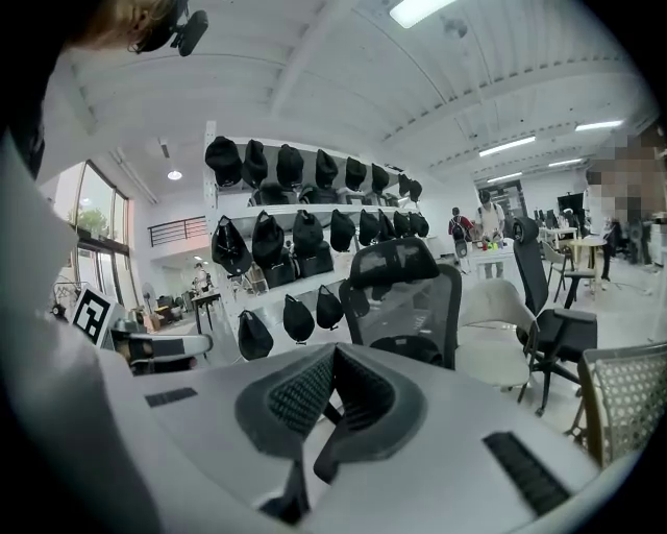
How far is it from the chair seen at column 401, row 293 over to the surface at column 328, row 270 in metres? About 0.63 m, straight-line.
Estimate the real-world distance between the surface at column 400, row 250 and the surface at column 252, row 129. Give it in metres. That's roughly 2.27 m.
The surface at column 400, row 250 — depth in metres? 0.60 m from the camera.
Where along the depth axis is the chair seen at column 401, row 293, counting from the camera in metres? That's 0.64 m.
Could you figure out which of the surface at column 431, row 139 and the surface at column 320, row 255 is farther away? The surface at column 431, row 139, by depth.
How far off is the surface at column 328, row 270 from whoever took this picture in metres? Roughly 1.16 m from the viewpoint.
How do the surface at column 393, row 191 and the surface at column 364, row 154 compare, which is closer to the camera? The surface at column 393, row 191 is closest.
